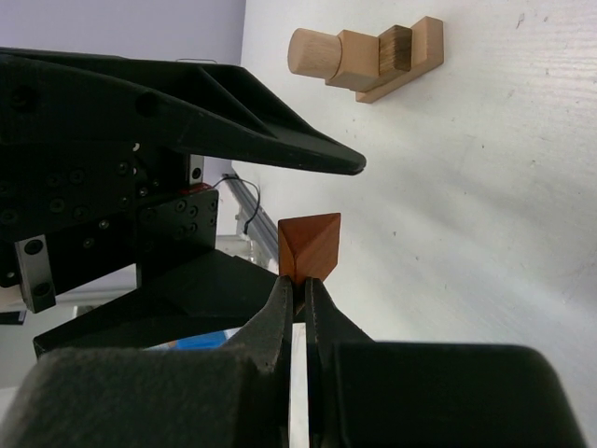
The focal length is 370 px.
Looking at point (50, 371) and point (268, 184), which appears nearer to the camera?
point (50, 371)

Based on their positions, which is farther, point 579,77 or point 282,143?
point 579,77

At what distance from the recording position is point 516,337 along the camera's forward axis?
0.192m

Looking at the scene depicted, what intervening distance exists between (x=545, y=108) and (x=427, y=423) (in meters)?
0.199

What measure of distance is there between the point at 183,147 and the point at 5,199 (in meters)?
0.070

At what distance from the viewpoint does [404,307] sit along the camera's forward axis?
27.7 centimetres

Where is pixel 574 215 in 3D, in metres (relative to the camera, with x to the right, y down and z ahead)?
(0.123, -0.007, 0.166)

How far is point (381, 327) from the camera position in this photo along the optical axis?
0.306 metres

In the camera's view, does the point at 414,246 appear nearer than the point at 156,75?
No

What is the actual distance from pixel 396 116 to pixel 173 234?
197mm

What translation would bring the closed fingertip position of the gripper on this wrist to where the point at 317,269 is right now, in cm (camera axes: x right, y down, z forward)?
(0.6, -0.2, 0.1)

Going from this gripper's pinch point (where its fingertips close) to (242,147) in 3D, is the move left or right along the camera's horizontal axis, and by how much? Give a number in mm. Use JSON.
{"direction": "left", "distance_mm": 21}

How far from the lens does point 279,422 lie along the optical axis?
0.201 feet

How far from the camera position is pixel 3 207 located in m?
0.128

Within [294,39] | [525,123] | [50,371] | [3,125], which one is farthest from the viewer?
[294,39]

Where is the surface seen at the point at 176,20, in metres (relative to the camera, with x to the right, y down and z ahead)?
(-0.241, -0.391, 0.676)

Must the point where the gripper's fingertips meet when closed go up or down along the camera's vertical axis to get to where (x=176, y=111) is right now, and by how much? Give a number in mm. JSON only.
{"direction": "up", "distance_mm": 55}

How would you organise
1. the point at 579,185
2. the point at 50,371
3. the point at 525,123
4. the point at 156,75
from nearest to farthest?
1. the point at 50,371
2. the point at 156,75
3. the point at 579,185
4. the point at 525,123

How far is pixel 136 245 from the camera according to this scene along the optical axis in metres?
0.170

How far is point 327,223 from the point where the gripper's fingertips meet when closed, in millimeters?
23

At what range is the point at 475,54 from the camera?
219 mm

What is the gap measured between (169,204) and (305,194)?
285mm

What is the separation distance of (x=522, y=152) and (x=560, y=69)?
4.1 cm

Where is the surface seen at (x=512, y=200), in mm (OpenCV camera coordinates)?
(111, -16, 195)

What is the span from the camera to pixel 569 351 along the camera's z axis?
0.167m

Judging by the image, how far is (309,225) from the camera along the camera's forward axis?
0.485 ft

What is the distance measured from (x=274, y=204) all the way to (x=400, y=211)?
0.302 metres
